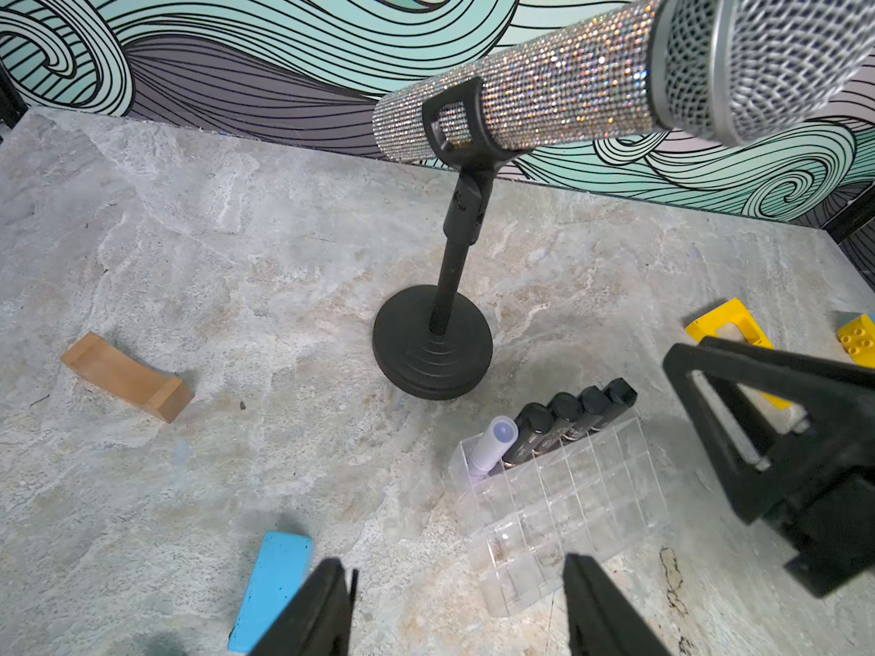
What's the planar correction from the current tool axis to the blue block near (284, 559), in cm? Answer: Move 10.2 cm left and 11.9 cm down.
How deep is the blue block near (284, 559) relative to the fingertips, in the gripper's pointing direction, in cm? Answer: I'd say 9.4 cm.
